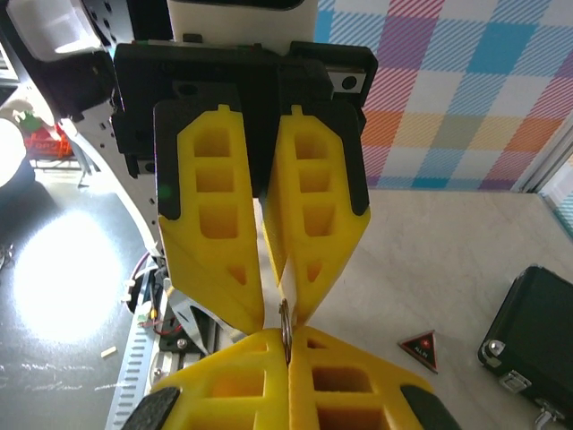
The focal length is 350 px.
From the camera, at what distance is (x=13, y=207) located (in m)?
0.678

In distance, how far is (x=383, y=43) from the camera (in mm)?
598

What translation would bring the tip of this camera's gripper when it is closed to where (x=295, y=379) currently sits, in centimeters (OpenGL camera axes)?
(0.1, 0.5, 2.8)

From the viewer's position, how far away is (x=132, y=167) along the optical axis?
6.01 inches

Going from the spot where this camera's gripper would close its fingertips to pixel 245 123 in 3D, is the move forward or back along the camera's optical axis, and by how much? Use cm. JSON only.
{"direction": "forward", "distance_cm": 3.8}

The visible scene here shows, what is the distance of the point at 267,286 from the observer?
602 mm

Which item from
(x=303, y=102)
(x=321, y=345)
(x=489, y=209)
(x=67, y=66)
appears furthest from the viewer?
(x=489, y=209)

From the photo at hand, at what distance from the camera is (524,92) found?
2.248 feet

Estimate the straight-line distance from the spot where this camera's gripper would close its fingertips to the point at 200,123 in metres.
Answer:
0.069

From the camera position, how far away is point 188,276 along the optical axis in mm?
96

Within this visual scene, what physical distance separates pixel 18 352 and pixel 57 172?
0.396 metres

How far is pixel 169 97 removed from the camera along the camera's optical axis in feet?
0.395

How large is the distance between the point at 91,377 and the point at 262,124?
1.686ft

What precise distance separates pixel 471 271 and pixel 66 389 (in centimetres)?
68.7

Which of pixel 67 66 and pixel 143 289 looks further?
pixel 143 289

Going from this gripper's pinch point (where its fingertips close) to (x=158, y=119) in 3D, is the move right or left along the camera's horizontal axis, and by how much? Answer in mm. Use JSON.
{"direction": "left", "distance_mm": 38}

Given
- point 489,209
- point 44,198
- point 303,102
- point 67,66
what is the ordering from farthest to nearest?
point 489,209 > point 44,198 > point 67,66 > point 303,102

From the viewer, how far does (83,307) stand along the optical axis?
21.93 inches

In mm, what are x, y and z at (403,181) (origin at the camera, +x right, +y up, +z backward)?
(295, 85, -855)

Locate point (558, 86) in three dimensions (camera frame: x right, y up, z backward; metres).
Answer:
(0.537, 0.252, -0.678)

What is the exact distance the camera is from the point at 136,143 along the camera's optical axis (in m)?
0.136

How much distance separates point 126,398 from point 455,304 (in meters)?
0.538

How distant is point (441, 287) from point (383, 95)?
0.375 m

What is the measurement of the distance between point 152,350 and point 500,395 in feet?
1.698

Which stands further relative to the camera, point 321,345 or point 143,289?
point 143,289

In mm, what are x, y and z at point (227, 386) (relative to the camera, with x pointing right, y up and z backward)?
(-11, -35, -73)
